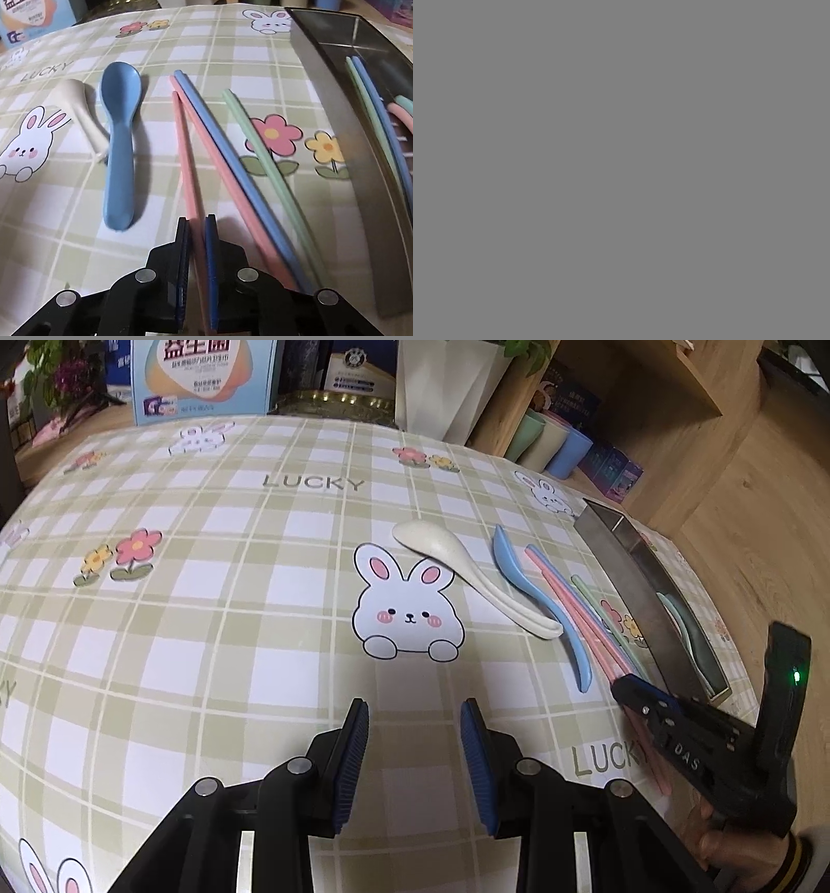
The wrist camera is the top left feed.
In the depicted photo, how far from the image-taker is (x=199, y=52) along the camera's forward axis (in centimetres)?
24.6

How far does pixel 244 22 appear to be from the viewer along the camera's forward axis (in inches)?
11.51

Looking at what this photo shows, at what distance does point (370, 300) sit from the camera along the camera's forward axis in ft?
0.316

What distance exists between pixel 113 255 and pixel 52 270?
1.63 inches

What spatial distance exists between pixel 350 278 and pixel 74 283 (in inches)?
5.75

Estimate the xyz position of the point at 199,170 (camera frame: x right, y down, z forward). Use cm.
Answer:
(-0.4, 0.1, 15.4)

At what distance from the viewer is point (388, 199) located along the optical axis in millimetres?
89

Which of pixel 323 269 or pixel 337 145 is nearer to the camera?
pixel 323 269

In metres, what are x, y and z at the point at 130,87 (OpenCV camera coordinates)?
(-0.064, -0.069, 0.202)

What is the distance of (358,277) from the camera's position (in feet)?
0.345

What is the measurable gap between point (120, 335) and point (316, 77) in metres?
0.204

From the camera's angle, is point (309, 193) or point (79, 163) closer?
point (309, 193)

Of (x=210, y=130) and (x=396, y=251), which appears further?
(x=210, y=130)

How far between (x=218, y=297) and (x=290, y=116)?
14.3 cm

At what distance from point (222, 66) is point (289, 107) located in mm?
81

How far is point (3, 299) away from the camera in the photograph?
10.7cm

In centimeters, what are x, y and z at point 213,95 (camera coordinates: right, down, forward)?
(0.6, -5.8, 19.8)

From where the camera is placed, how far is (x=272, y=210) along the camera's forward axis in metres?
0.134

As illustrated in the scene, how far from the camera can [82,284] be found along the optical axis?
4.54 inches

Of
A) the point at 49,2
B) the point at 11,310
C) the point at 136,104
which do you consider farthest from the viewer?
the point at 49,2

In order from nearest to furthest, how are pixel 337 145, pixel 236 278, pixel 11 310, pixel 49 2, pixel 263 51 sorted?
pixel 236 278 → pixel 11 310 → pixel 337 145 → pixel 263 51 → pixel 49 2

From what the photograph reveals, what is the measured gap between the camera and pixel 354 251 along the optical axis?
0.114 m

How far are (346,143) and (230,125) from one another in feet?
0.262
